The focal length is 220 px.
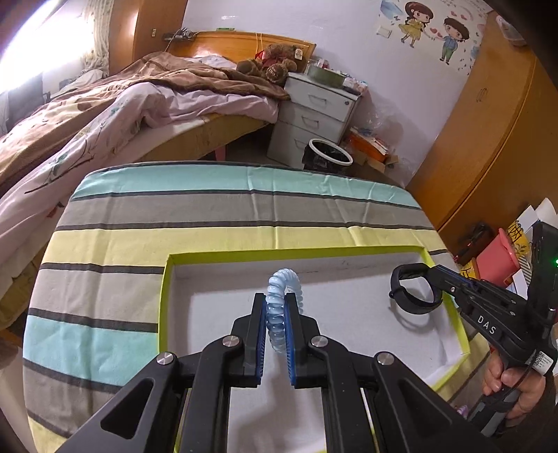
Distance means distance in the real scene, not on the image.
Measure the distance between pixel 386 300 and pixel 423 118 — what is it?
1.55m

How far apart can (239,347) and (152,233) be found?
16.2 cm

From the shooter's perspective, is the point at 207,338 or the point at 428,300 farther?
the point at 428,300

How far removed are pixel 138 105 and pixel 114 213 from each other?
0.44 metres

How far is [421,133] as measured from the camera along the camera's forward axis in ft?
3.66

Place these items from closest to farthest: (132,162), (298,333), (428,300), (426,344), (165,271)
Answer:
(298,333), (165,271), (426,344), (428,300), (132,162)

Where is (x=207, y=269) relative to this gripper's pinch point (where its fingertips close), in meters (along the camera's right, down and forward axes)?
(-0.053, -0.015, 0.028)

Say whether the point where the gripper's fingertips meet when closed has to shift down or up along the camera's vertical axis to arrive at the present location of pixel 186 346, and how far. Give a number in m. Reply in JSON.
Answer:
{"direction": "down", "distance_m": 0.039}

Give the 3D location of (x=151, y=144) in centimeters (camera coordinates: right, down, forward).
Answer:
(-37.5, -29.8, 51.2)

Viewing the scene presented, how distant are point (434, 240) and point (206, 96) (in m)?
0.88

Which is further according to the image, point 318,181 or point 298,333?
point 318,181

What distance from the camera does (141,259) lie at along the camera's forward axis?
163 mm

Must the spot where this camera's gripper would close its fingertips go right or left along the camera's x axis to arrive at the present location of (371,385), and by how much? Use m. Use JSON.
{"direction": "right", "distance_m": 0.033}

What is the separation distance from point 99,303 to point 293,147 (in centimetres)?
125.1

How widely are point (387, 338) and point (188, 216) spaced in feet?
0.76

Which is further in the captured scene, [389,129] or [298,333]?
[389,129]

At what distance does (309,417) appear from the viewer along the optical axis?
0.12 metres

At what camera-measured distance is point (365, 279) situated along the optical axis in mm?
208

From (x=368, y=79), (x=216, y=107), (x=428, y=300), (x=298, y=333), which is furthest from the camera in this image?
(x=368, y=79)

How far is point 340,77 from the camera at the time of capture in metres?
0.83

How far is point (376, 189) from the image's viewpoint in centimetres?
33.6

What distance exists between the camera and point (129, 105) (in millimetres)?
364

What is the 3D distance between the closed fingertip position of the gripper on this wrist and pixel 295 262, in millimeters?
56

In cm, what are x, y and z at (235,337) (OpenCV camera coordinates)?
(-1.6, 3.6, 7.6)

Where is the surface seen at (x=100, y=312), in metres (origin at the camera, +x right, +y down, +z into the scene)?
(-0.141, 0.055, 0.121)

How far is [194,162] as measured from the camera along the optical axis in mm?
257

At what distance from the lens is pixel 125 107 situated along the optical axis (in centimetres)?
35.6
